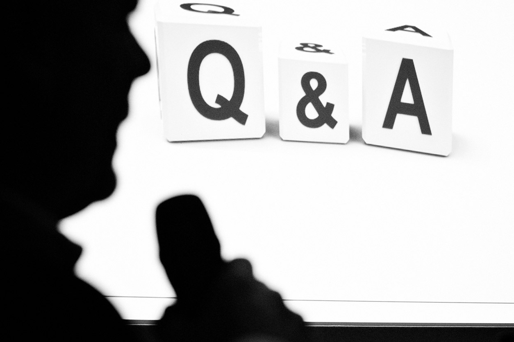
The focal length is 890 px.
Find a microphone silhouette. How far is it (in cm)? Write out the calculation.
Location: (187, 247)
Edges: (178, 196), (198, 302)
Span in the image = √((198 - 178)² + (302 - 196)²) = 108 px
Physical span ≈ 11.0 cm
Distance from the camera = focal length · physical span / span in the image = 890 · 11.0 / 108 = 90.6 cm
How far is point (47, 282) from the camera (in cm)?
71.9
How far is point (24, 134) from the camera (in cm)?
74.7
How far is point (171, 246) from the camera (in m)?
0.909
